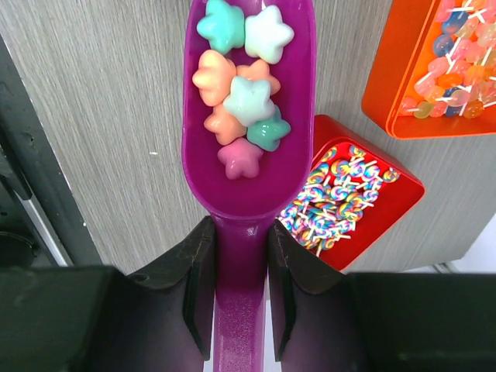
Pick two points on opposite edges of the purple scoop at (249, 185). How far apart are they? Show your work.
Actual span: about 4.9 cm
Opposite edges: (188, 184), (300, 186)
Span in the image = sqrt((300 - 188)^2 + (186 - 184)^2) = 112 px
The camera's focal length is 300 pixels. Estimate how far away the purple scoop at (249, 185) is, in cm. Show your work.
Distance = focal length * actual span / span in the image = 300 * 4.9 / 112 = 13.1 cm
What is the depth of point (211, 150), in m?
0.143
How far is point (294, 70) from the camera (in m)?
0.137
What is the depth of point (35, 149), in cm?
31.6
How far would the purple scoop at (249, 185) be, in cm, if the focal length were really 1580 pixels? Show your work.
Distance = focal length * actual span / span in the image = 1580 * 4.9 / 112 = 69.1 cm
